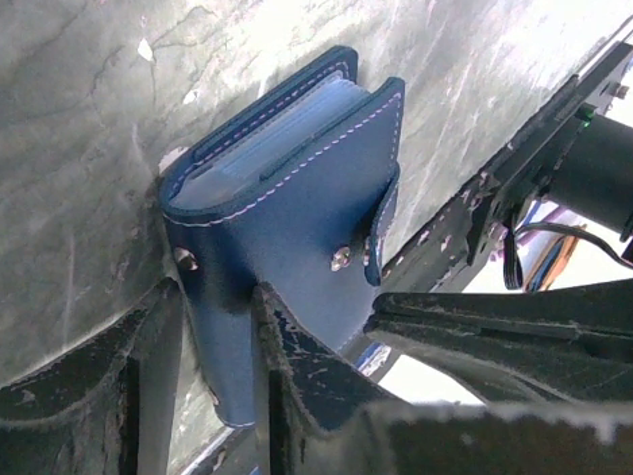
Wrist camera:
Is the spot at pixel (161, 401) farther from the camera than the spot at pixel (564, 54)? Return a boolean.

false

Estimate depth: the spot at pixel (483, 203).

Approximately 0.347 m.

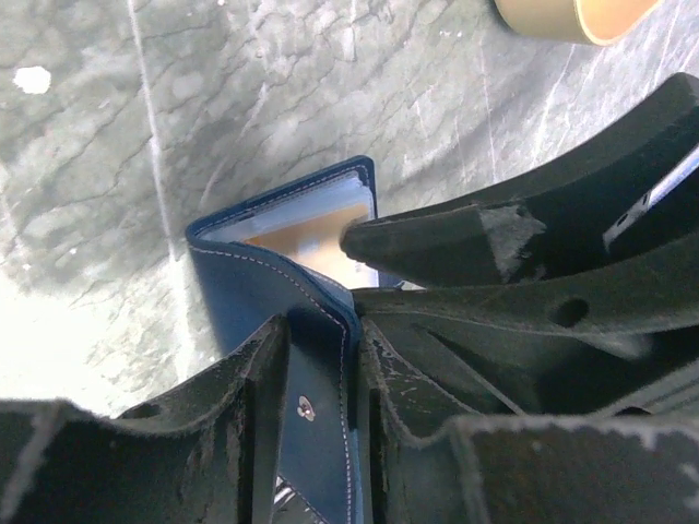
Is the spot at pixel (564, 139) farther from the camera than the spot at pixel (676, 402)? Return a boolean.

true

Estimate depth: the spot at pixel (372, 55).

Approximately 0.178 m.

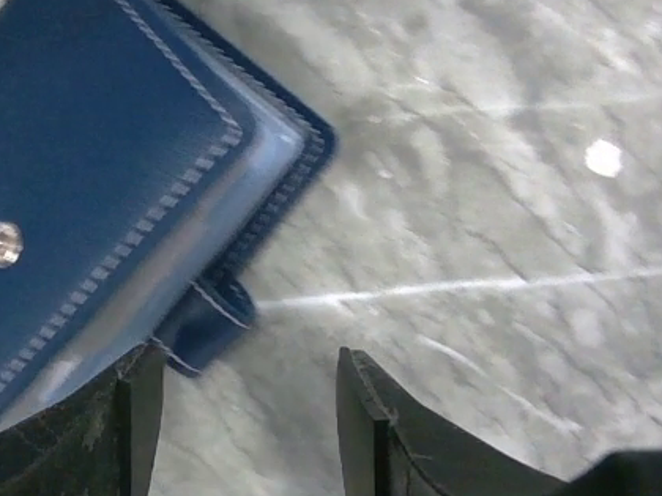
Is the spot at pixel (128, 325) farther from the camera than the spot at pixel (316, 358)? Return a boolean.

false

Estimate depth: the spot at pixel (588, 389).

Approximately 0.171 m.

